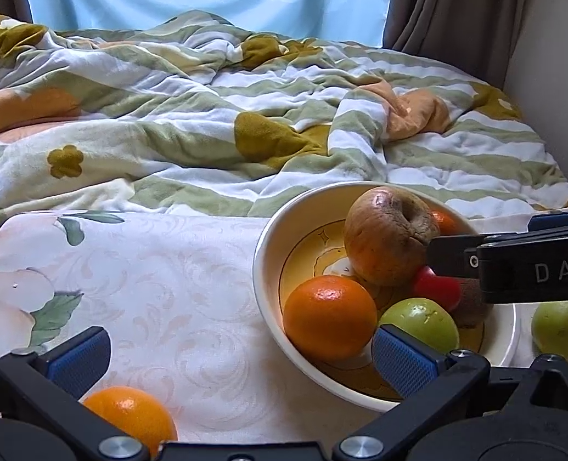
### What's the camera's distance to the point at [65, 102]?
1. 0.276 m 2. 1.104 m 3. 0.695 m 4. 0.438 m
3. 0.695 m

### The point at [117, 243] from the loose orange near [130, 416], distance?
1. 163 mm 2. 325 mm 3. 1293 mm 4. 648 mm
1. 163 mm

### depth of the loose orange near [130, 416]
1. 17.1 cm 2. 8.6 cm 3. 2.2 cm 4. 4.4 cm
1. 17.1 cm

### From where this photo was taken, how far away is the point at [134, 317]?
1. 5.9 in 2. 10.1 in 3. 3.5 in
2. 10.1 in

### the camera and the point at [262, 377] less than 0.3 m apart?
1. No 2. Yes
2. Yes

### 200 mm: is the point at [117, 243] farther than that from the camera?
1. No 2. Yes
2. Yes

